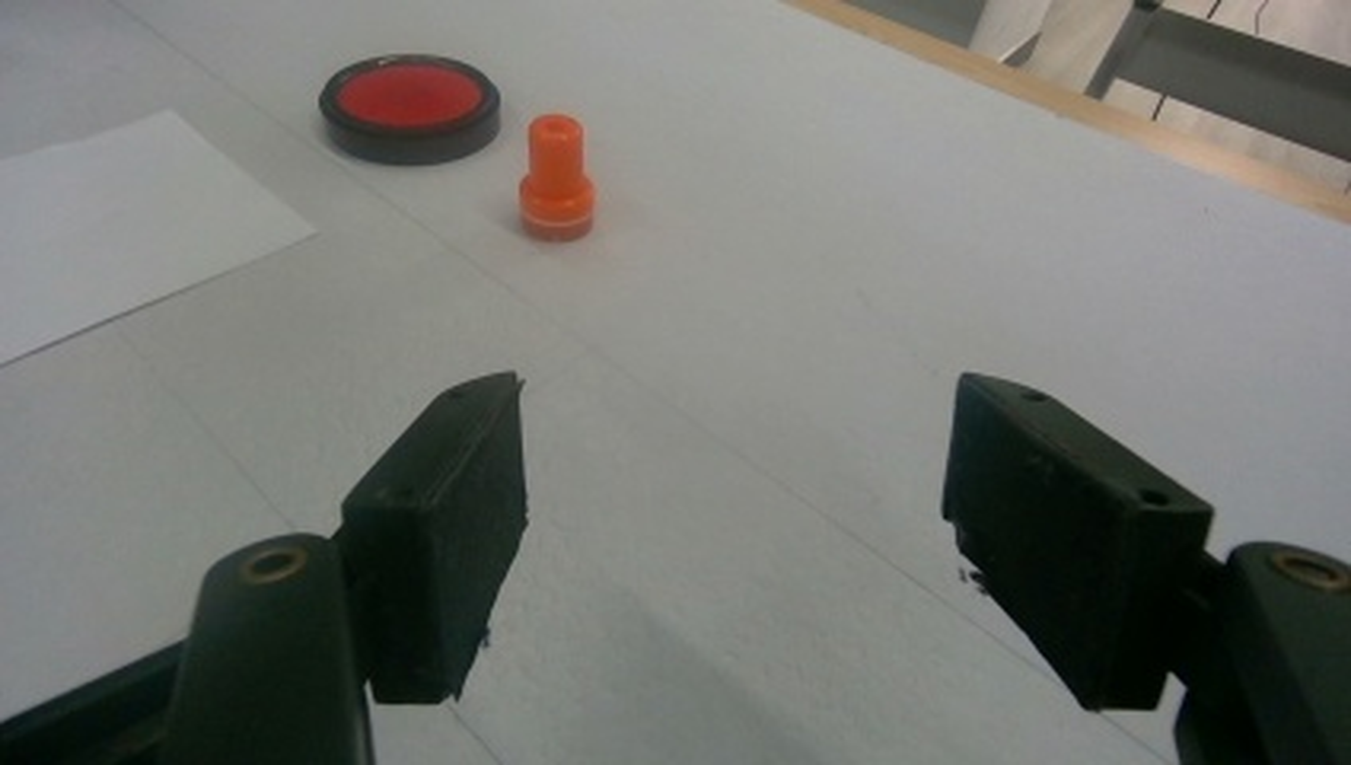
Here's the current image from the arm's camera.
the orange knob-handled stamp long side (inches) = 1.6
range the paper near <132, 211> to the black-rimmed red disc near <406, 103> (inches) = 4.0
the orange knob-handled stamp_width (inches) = 0.8
